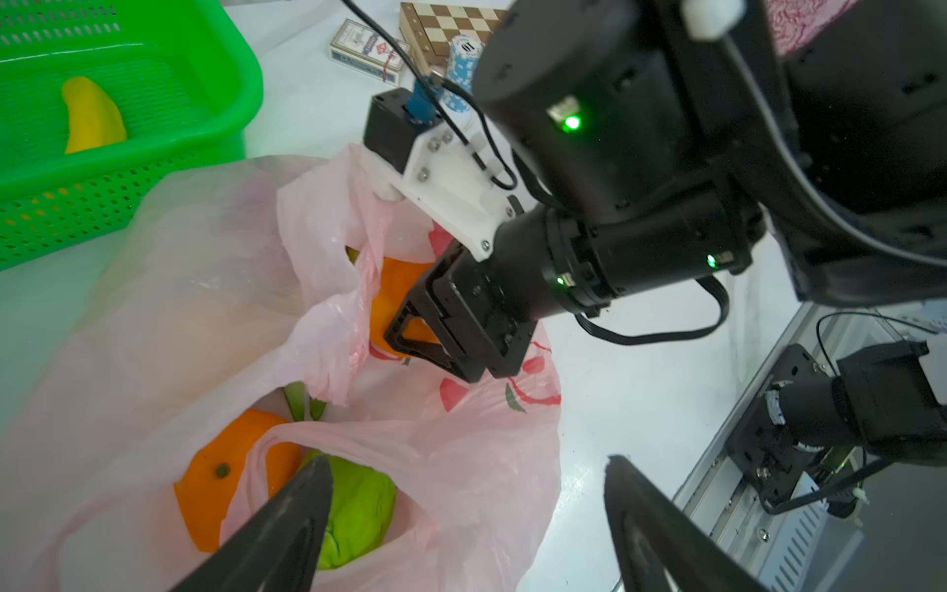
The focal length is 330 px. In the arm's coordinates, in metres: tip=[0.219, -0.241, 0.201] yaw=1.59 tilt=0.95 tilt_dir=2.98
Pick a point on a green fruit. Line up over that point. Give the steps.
Green fruit: pixel (359, 507)
Going straight down, the gripper lands at: (405, 470)
Offset right in the picture ≈ -0.030 m
Offset up in the picture ≈ -0.017 m
Picture right, in the arm's axes = (cos(yaw), sin(yaw)) = (cos(1.59), sin(1.59)) = (-0.019, 1.000)
Picture up, in the arm's axes = (-sin(yaw), cos(yaw)) = (-1.000, -0.019)
Move = offset right × picture right + offset up × picture up = -0.030 × (-0.019, 1.000) + (-0.017) × (-1.000, -0.019) = (0.018, -0.030) m
New position = tip + move = (0.219, -0.241) + (0.018, -0.030) = (0.237, -0.271) m
Length of the move = √(0.018² + (-0.030)²) = 0.035 m
Lined up before moving (within 0.02 m)? 0.035 ≥ 0.02, so no
